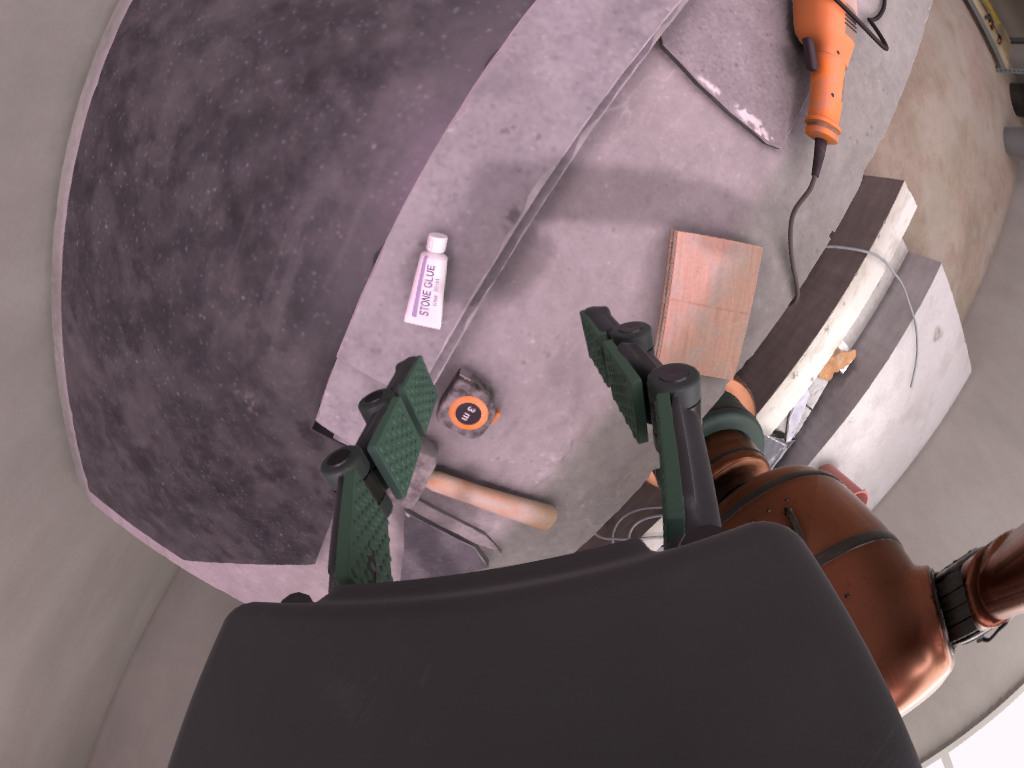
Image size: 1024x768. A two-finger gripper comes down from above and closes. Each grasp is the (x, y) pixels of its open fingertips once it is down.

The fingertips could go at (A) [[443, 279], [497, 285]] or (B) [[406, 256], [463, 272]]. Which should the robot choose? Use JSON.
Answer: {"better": "B", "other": "finger_hits_object"}

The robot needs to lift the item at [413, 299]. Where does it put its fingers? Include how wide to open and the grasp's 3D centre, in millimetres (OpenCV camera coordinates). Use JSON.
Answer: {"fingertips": [[404, 275], [457, 280]], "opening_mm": 51, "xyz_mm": [-76, -99, 356]}

